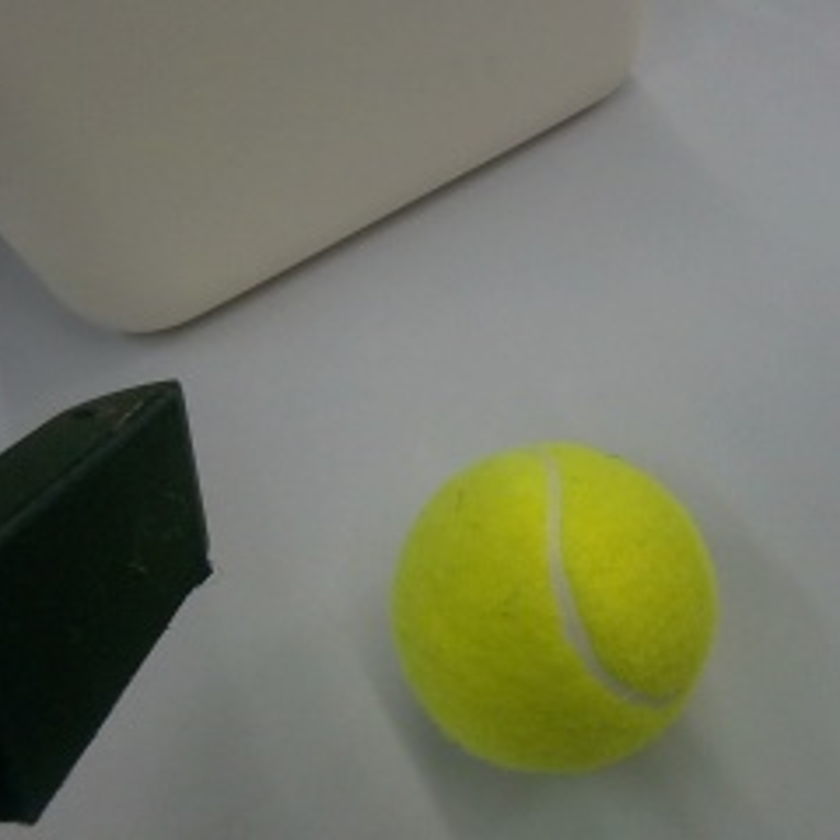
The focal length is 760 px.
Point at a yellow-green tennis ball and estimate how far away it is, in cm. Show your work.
Position in the image: (554, 589)
Edges: (479, 754), (624, 463)
Span in the image = √((624 − 479)² + (754 − 463)²) = 325 px
Actual span ≈ 6.1 cm
Distance = focal length × actual span / span in the image = 760 × 6.1 / 325 = 14.3 cm
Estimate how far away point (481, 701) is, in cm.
13.3
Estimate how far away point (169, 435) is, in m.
0.085
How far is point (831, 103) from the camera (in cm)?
30.2
